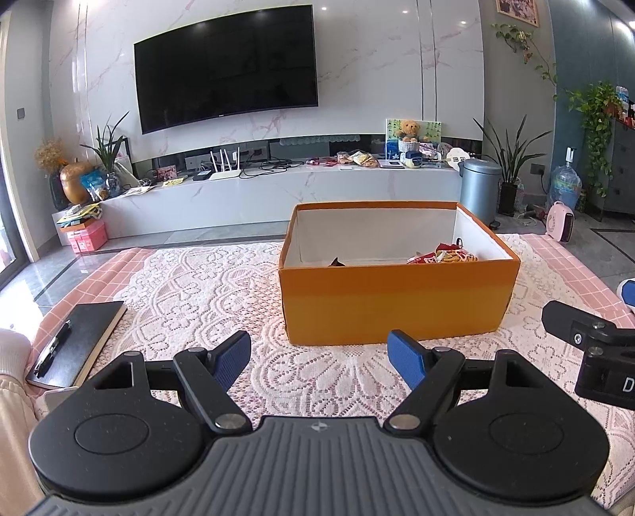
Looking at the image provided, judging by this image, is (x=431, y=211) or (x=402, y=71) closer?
(x=431, y=211)

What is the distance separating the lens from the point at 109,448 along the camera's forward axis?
0.046 meters

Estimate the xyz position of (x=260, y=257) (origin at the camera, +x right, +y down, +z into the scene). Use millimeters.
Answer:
(-116, -16, 577)

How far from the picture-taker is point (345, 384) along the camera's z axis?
315mm

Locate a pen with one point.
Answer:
(62, 333)

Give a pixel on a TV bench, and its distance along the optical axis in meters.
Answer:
[278,187], 1.696 meters

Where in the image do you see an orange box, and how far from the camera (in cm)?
[397, 302], 32.8 cm

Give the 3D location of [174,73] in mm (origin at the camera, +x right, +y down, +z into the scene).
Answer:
(-919, -1213, 1416)

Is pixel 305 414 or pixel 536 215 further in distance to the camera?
pixel 536 215

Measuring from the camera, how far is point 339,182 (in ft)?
5.549

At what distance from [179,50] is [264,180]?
3.491ft

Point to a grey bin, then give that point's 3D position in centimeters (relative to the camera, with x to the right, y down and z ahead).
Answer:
(478, 187), at (91.5, -45.0, 148.6)

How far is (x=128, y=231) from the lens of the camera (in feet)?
5.864

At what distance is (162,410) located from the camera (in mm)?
62

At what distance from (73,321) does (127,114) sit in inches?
75.83

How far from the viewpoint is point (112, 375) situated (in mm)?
75

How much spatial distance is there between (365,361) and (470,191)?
1559 mm

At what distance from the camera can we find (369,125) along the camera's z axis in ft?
5.733

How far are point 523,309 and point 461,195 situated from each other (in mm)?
1464

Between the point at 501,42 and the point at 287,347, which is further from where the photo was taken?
the point at 501,42

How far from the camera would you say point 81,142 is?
1.621 meters
